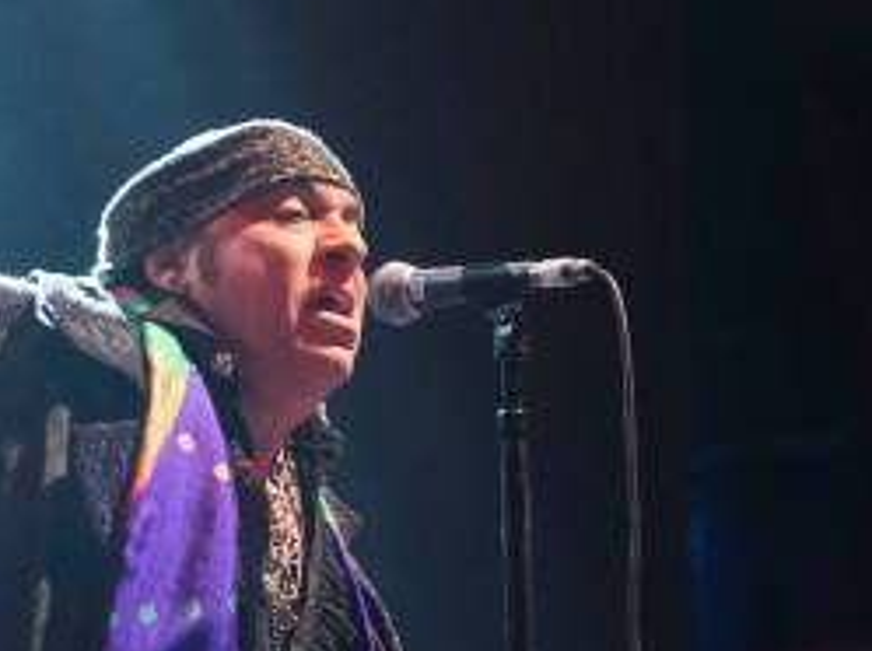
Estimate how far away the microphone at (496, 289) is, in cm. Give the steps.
Edge pixels: (370, 283), (597, 278)
Real size parallel to the image plane: about 29.5 cm
Apparent size = sqrt((597 - 370)^2 + (283 - 278)^2) = 227 px
Focal length: about 2510 px
Distance = focal length * real size / apparent size = 2510 * 29.5 / 227 = 326.2 cm
